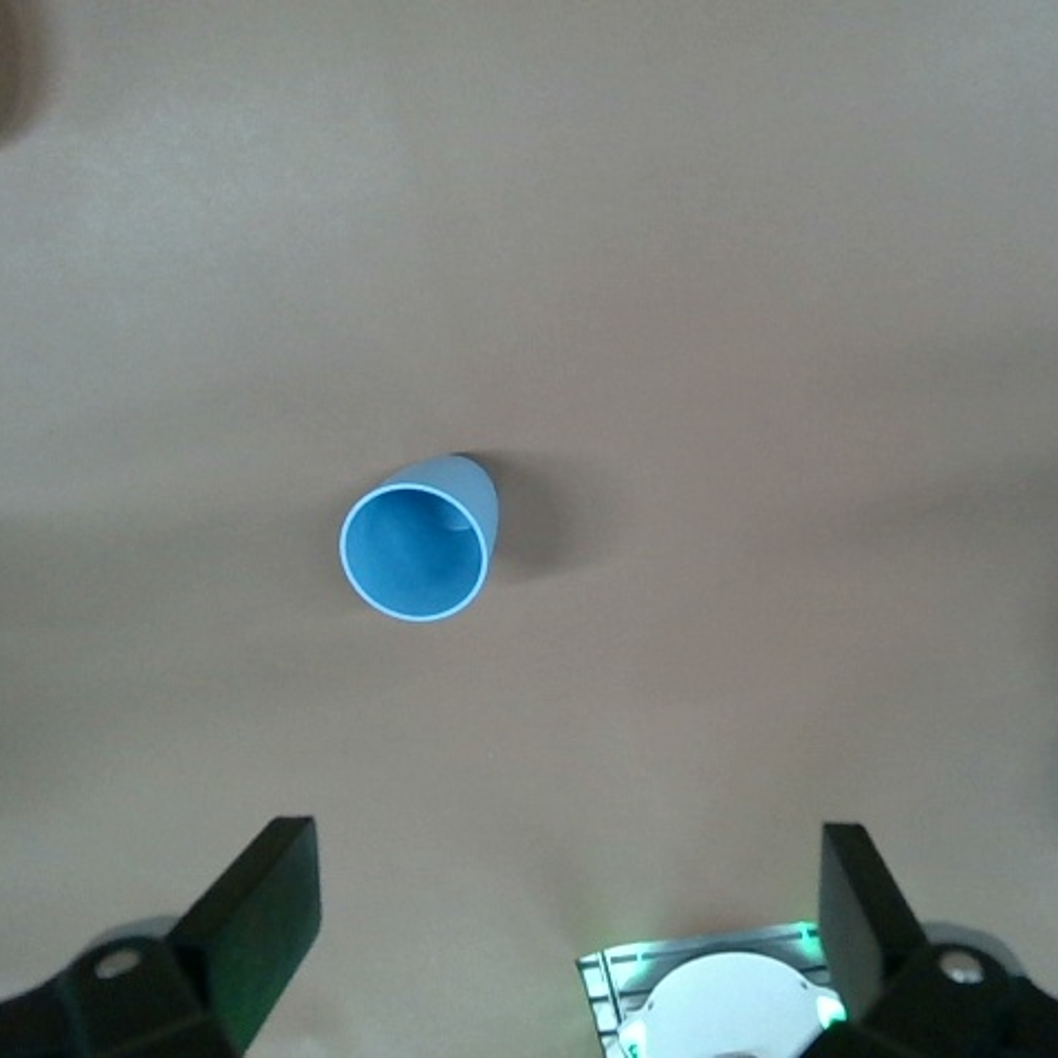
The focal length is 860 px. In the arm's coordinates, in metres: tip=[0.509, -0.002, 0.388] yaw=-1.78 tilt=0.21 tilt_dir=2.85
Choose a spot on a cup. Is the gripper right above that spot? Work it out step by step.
Cup: pixel (419, 538)
Spot straight below the gripper: (619, 429)
Offset right in the picture: about -0.122 m
Offset up in the picture: about -0.061 m
Picture right, in the arm's axes = (cos(yaw), sin(yaw)) = (cos(-1.78), sin(-1.78)) = (-0.208, -0.978)
Picture up, in the arm's axes = (-sin(yaw), cos(yaw)) = (0.978, -0.208)
Move = offset right * picture right + offset up * picture up = -0.122 * (-0.208, -0.978) + (-0.061) * (0.978, -0.208) = (-0.034, 0.132) m
New position = tip + move = (0.509, -0.002) + (-0.034, 0.132) = (0.475, 0.130) m
Distance to move = sqrt((-0.034)^2 + 0.132^2) = 0.136 m
Lined up (within 0.02 m)? 0.136 >= 0.02, so no
